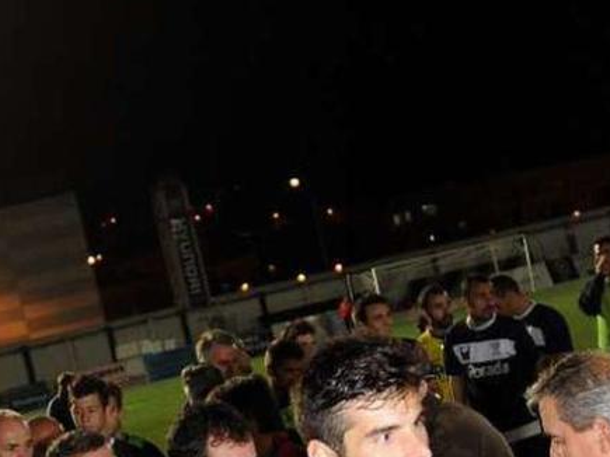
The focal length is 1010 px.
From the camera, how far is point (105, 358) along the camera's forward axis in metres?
36.7

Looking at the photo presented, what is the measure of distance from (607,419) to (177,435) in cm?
164

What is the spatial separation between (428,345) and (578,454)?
22.5ft

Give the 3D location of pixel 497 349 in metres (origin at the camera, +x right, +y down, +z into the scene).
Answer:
(1.49, 0.94, 7.78)

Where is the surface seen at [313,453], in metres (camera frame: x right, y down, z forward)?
(0.02, 0.60, 2.68)

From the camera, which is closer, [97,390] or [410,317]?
[97,390]

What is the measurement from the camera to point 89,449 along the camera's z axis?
15.8ft

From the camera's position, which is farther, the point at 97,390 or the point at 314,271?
the point at 314,271

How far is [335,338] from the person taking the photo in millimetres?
2917

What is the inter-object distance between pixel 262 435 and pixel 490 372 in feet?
8.56

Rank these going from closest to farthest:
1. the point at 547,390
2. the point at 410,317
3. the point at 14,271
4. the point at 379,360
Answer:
the point at 379,360, the point at 547,390, the point at 410,317, the point at 14,271

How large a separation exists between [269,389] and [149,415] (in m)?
17.4

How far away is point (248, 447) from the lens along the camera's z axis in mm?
3889

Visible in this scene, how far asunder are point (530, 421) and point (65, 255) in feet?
184

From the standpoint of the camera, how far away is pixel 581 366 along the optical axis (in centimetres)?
339

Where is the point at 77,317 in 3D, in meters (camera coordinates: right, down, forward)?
(-13.74, 5.39, 60.67)

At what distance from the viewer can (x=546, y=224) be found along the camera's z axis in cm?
3666

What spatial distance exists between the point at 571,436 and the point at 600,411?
149 millimetres

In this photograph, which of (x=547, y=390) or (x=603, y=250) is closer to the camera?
(x=547, y=390)

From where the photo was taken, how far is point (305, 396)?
2.73m

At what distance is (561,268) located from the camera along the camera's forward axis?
110 feet

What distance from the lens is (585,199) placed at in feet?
238

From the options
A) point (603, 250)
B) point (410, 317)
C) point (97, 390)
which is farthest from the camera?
point (410, 317)
